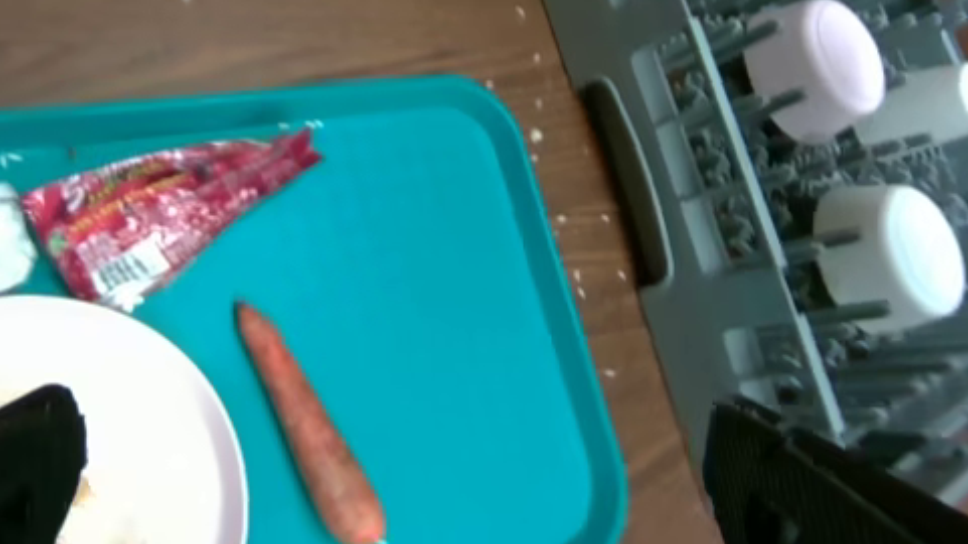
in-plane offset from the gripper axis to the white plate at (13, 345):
left: 16 cm; down: 10 cm
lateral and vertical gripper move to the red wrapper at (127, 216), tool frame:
left: 13 cm; down: 7 cm
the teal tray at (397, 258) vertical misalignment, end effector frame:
down: 13 cm
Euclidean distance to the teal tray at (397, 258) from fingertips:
28 cm
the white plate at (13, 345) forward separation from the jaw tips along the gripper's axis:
14 cm
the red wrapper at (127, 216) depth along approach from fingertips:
20 cm
